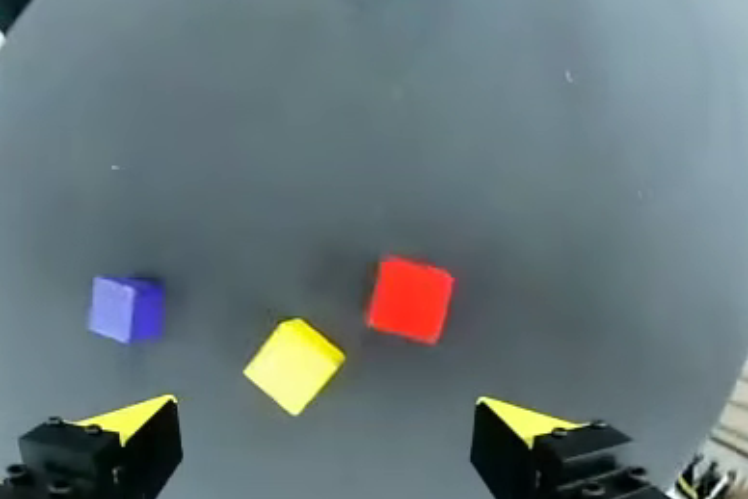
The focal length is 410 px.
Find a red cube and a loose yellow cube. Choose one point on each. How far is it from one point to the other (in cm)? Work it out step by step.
Red cube: at (411, 297), depth ≈ 16.4 cm
Loose yellow cube: at (292, 365), depth ≈ 17.0 cm
Gap in the image plane ≈ 5.8 cm
Depth gap = 17.0 - 16.4 = 0.6 cm
Distance = √(gap in the image plane² + depth gap²) = √(5.8² + 0.6²) = 5.8 cm
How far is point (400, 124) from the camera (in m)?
0.20
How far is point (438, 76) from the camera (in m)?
0.20
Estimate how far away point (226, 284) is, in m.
0.21
